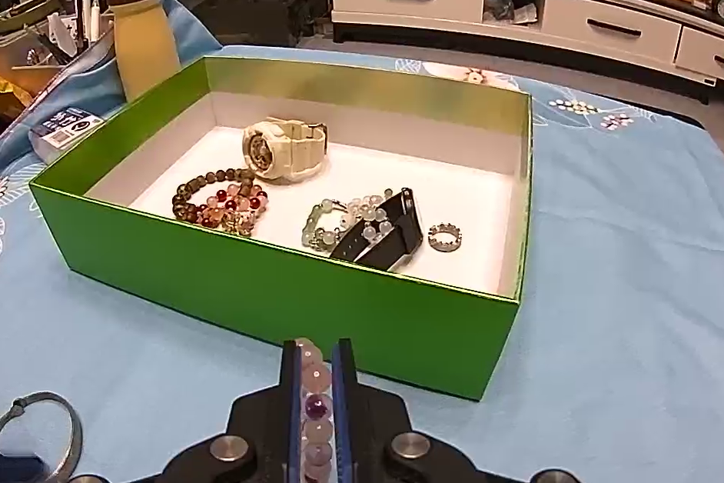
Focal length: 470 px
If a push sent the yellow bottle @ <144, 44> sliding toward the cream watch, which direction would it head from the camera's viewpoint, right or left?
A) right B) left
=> A
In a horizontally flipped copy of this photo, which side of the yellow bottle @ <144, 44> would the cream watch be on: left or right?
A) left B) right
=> A
